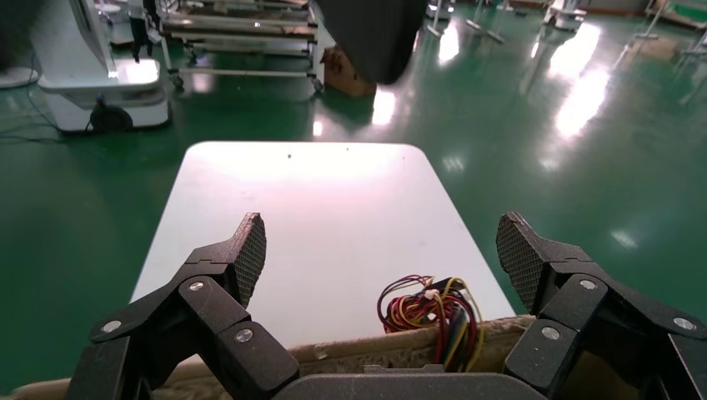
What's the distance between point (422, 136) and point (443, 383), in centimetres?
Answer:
236.6
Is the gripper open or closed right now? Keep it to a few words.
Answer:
It is open
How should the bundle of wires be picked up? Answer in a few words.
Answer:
Gently, without snagging or pulling wires
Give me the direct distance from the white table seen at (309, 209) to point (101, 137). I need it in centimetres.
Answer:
191.4
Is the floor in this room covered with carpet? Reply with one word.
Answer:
No
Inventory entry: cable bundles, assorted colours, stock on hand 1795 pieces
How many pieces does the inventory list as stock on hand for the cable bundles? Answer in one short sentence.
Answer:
The inventory lists 1795 pieces on hand.
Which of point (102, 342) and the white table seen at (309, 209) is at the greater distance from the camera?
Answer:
white table seen at (309, 209)
